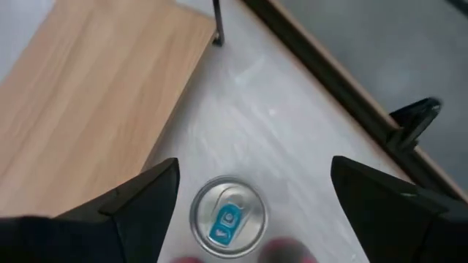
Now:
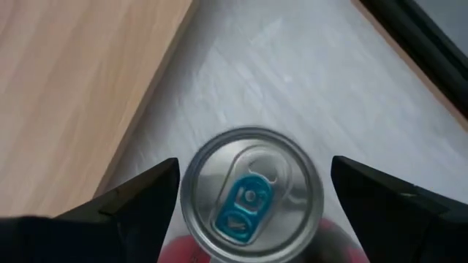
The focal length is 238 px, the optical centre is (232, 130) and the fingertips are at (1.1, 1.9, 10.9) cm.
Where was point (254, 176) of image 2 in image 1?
[231, 205]
